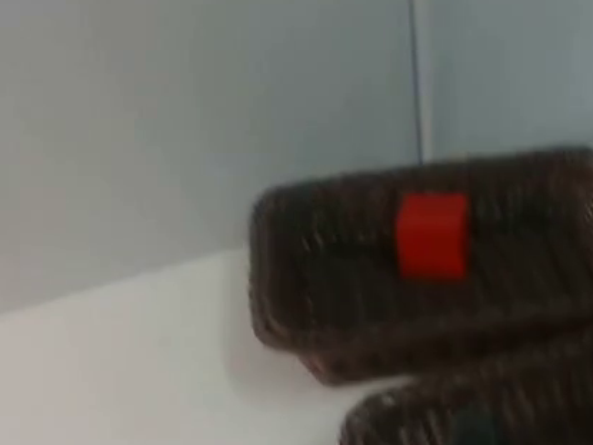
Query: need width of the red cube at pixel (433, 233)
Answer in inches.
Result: about 2.1 inches
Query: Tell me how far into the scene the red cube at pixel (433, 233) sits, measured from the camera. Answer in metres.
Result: about 0.647 metres
